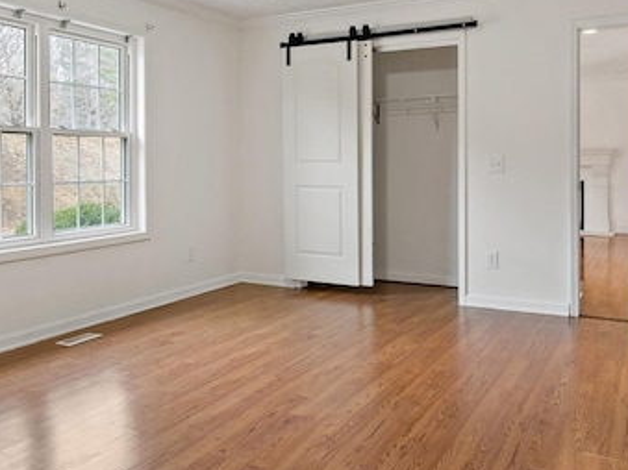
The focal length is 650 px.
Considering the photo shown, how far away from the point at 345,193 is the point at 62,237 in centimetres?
243

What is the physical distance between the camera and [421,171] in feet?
20.7

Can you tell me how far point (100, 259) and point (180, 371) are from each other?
148cm

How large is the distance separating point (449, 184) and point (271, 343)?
2.76 m

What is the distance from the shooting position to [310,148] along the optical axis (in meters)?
5.85

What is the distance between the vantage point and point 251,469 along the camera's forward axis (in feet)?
8.23

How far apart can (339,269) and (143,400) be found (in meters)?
2.89

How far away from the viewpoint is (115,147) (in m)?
4.95

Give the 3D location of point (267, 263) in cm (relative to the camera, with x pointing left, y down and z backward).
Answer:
(45, 27, -625)

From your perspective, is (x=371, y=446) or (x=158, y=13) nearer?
(x=371, y=446)

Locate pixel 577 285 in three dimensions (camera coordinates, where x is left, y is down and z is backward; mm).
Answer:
(-1941, 369, -4904)

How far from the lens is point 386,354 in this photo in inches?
157

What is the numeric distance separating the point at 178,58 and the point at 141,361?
9.03 feet

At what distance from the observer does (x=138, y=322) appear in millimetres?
4733

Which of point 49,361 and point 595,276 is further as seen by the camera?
point 595,276

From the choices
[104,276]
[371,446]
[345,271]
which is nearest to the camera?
[371,446]

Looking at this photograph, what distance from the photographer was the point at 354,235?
5738 mm

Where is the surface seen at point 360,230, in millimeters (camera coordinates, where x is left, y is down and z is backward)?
(-401, -47, -5725)

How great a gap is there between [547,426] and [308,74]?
149 inches

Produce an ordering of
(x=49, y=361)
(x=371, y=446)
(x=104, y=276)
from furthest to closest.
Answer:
(x=104, y=276) > (x=49, y=361) > (x=371, y=446)

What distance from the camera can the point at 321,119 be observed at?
5.76 meters

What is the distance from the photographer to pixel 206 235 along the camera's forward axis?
5905 mm

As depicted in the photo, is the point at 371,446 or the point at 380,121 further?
the point at 380,121
